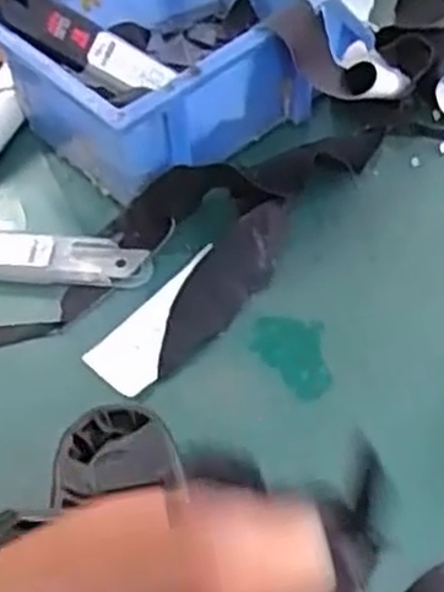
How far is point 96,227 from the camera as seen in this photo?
45.8cm

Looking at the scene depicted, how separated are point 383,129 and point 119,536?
35.1 cm

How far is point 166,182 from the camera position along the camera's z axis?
43.3 cm

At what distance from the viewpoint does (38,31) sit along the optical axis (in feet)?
1.467

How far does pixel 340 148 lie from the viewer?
0.485 m

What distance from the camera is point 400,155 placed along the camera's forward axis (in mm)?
481

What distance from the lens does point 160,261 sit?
44.3 centimetres

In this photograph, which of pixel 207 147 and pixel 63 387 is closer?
pixel 63 387

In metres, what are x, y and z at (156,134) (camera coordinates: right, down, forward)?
(-0.031, -0.076, 0.417)

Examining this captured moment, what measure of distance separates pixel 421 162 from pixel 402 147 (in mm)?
14

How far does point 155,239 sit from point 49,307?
0.206ft

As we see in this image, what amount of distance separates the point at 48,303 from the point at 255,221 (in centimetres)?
11.1

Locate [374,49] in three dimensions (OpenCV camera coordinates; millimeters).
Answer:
(89, -143, 504)

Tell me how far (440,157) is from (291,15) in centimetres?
11.3

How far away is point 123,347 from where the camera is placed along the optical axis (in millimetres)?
417

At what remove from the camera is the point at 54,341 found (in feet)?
1.379

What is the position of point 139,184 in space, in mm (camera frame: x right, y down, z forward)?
(-41, -56, 440)

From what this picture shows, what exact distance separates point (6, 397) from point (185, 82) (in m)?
0.168

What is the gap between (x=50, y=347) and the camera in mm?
419
